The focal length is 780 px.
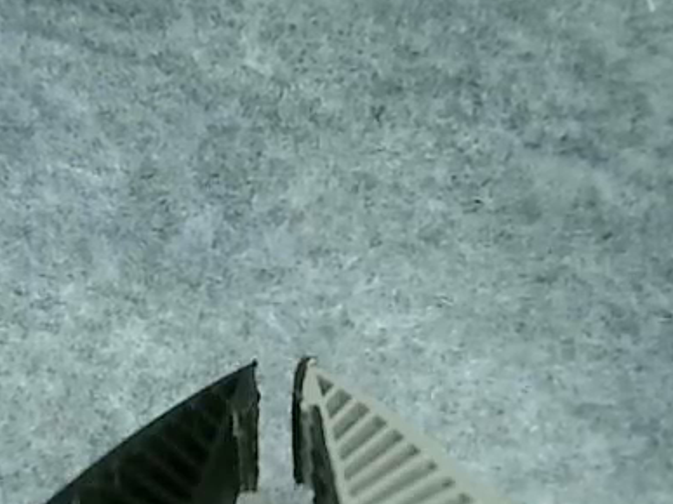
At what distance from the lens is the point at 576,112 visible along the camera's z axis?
13.9 cm

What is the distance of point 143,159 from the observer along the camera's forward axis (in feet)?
0.460

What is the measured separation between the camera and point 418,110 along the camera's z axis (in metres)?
0.139

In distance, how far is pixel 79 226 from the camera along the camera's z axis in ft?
0.467

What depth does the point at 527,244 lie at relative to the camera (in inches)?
5.60

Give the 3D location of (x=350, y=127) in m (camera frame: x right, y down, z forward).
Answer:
(0.002, -0.022, 0.139)

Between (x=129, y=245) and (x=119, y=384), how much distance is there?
27 millimetres

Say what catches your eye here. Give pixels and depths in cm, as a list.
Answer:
- grey carpet [254,119]: 13.9 cm

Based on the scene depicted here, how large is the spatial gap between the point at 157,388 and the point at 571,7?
100mm

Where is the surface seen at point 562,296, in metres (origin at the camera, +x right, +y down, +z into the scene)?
(0.040, 0.008, 0.144)

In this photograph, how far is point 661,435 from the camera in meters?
0.148

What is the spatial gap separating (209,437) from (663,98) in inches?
3.71

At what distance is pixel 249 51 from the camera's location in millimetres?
137

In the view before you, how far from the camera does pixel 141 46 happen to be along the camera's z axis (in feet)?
0.450

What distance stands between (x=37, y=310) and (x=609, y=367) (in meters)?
0.106
